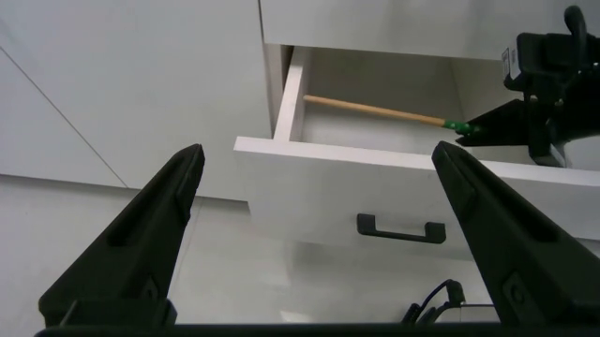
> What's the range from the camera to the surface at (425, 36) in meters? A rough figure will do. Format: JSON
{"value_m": 0.33}
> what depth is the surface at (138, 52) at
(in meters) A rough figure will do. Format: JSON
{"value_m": 0.37}
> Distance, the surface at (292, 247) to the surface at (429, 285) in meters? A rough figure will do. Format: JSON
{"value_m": 0.36}
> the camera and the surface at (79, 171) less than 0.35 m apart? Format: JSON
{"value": false}
